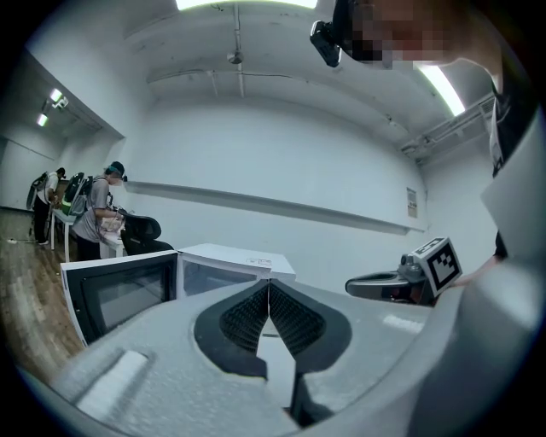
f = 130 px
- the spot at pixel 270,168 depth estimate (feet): 5
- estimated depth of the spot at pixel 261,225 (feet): 5
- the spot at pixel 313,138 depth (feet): 5
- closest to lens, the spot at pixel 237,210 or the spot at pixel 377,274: spot at pixel 377,274
